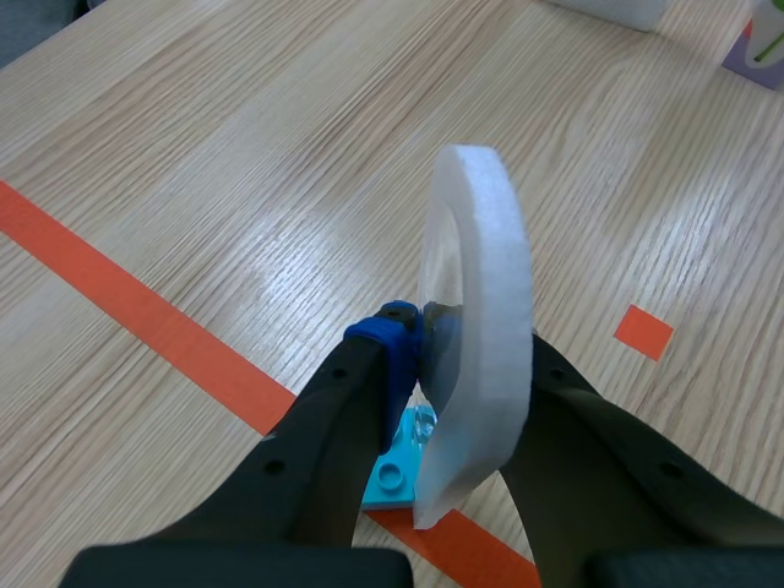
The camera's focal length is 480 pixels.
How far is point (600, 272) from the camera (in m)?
0.223
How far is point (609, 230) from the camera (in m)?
0.233
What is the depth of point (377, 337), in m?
0.114
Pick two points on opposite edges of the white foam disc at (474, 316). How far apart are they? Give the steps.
True span ≈ 6.5 cm
Endpoints: (471, 490), (478, 146)
Span in pixels = √((478 − 471)² + (490 − 146)²) = 344 px
